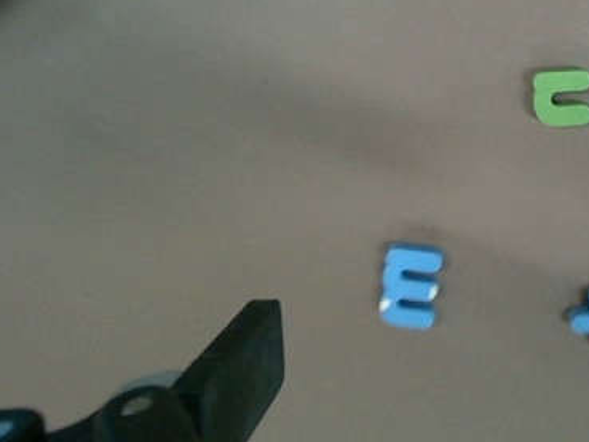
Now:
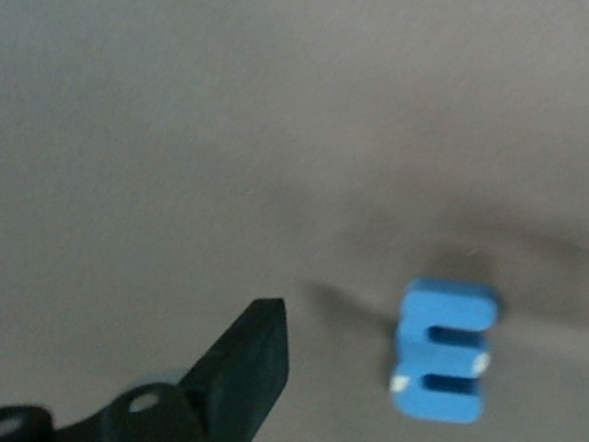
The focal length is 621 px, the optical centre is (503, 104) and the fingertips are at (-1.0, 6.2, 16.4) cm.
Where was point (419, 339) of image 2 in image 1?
[395, 278]
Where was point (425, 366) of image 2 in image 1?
[399, 294]
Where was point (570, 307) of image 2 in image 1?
[488, 259]
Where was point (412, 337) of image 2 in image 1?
[391, 277]
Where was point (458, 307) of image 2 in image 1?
[420, 258]
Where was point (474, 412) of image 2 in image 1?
[430, 321]
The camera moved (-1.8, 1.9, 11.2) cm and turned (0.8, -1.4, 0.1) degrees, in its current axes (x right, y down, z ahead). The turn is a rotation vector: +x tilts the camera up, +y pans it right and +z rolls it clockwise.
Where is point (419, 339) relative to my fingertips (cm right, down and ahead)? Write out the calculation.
In image 1: (395, 278)
Lens distortion: small
Without the rotation = (395, 278) rotated by (-0.8, 1.4, -0.1) degrees = (410, 287)
Shift in y = 287 − 339 = -52 px
Pixels from centre = 287 − 104 = 183 px
Depth = (focal length × move down − pixels from centre × move ahead) / shift = (621 × 1.9 − 183 × 11.2) / (-52) = (1179.9 − 2049.6) / (-52) = -869.7 / (-52) = 16.7 cm
Right of the camera = (x − centre x) × depth / focal length = (419 − 503) × 16.7 / 621 = -2.3 cm
Down from the camera = (y − centre y) × depth / focal length = (339 − 104) × 16.7 / 621 = 6.3 cm
Offset = (right, down, depth) − fingertips = (-2.3, 6.3, 16.7) − (-1.0, 6.2, 16.4) = (-1.3, 0.1, 0.3) cm
Between the fingers? yes
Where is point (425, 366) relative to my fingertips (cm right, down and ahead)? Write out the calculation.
In image 1: (399, 294)
Lens distortion: small
Without the rotation = (399, 294) rotated by (-0.8, 1.4, -0.1) degrees = (414, 303)
Shift in y = 303 − 366 = -63 px
Pixels from centre = 303 − 104 = 199 px
Depth = (focal length × move down − pixels from centre × move ahead) / shift = (621 × 1.9 − 199 × 11.2) / (-63) = (1179.9 − 2228.8) / (-63) = -1048.9 / (-63) = 16.6 cm
Right of the camera = (x − centre x) × depth / focal length = (425 − 503) × 16.6 / 621 = -2.1 cm
Down from the camera = (y − centre y) × depth / focal length = (366 − 104) × 16.6 / 621 = 7.0 cm
Offset = (right, down, depth) − fingertips = (-2.1, 7.0, 16.6) − (-1.0, 6.2, 16.4) = (-1.1, 0.8, 0.2) cm
Between the fingers? yes
